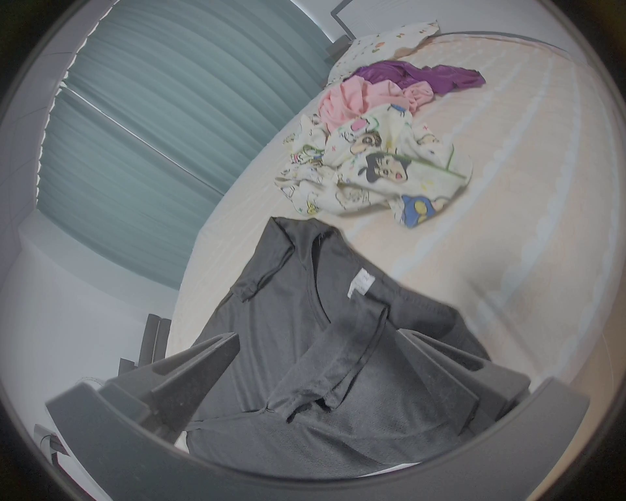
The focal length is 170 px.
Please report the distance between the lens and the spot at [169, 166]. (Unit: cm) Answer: Its depth is about 116.1 centimeters.
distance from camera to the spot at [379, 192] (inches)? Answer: Close to 6.1 inches.
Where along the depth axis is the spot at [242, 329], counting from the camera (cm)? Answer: 24.9 centimeters.
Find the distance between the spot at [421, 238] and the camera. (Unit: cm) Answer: 14.5 centimeters from the camera.
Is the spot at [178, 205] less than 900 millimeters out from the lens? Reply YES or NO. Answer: NO
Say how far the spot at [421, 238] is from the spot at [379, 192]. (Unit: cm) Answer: ~6.1 centimeters
